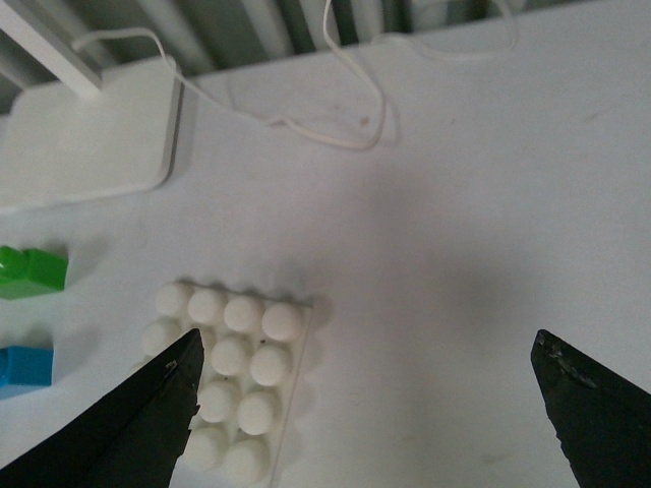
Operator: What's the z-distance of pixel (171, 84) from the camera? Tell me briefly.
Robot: Pixel (171, 84) appears at a camera distance of 16.5 in.
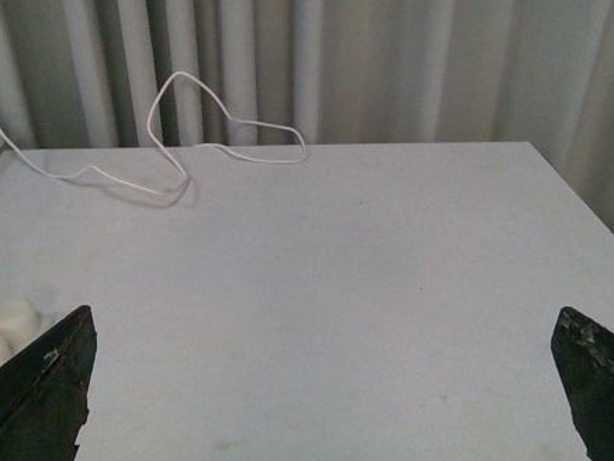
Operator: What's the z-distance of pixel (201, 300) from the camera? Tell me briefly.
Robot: Pixel (201, 300) appears at a camera distance of 15.8 in.
